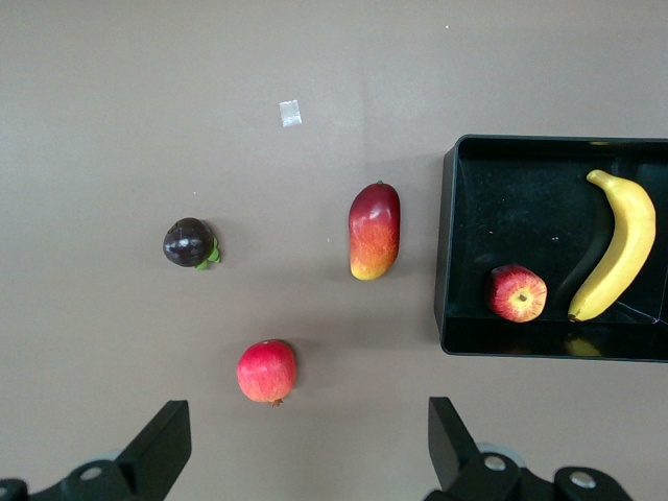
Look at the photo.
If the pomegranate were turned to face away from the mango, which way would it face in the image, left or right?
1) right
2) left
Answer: 2)
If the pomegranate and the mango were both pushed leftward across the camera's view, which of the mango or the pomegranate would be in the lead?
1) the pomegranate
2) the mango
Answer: 1)
